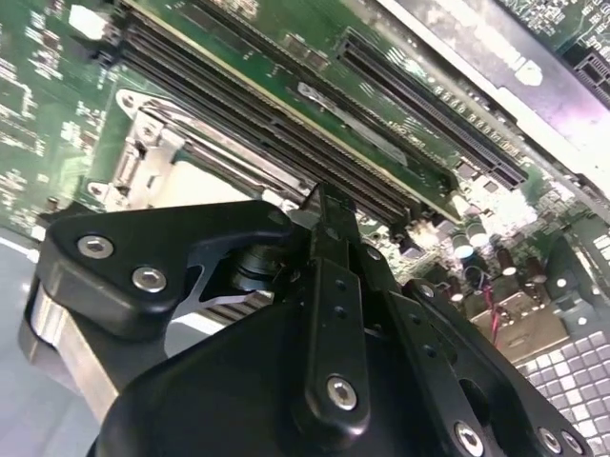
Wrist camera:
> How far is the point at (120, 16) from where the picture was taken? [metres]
~0.126 m
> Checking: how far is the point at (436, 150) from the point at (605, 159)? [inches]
~3.3 in
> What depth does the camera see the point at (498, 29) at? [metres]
~0.064 m
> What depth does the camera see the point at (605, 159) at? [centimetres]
~7.5 cm
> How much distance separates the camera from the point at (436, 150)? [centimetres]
~15.6 cm
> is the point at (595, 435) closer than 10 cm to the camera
No
